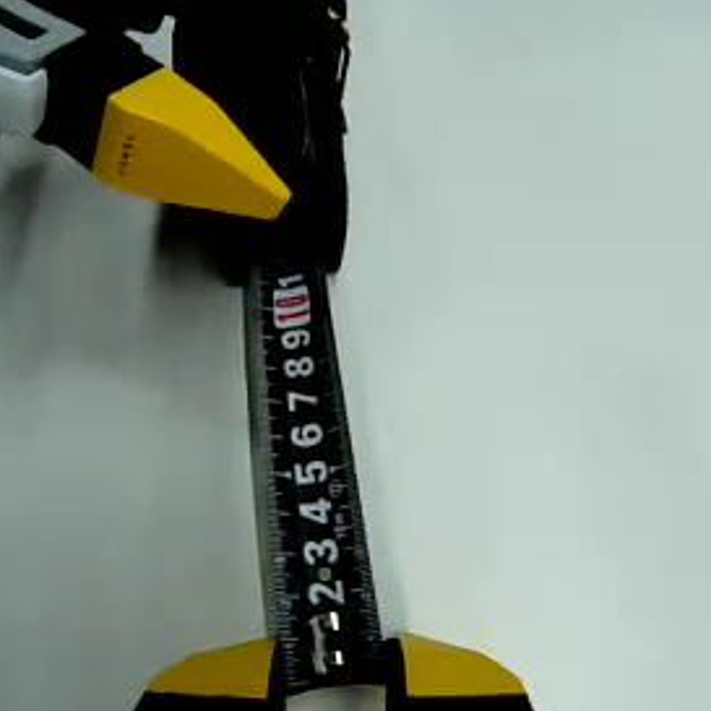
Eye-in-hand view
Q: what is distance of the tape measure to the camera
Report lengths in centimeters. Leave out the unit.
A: 11.1
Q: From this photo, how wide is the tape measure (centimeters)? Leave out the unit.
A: 2.2
